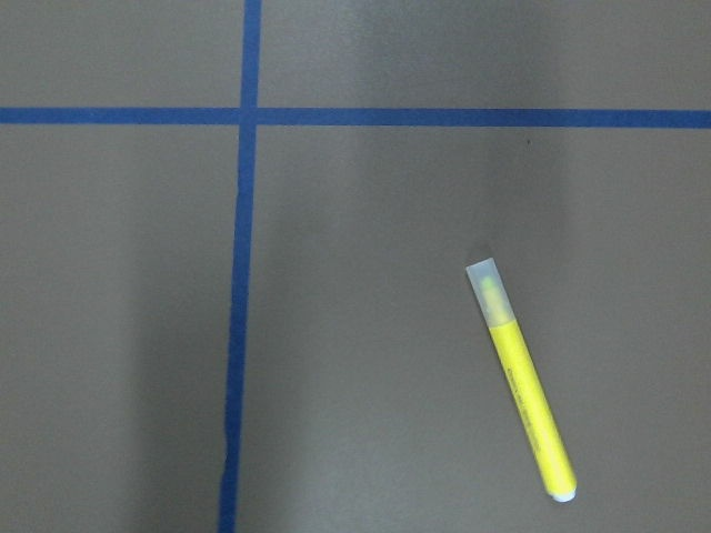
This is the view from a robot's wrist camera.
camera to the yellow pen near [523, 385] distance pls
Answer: approximately 27.9 cm
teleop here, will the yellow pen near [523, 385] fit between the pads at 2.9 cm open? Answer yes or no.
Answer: yes
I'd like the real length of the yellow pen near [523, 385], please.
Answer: approximately 13.7 cm
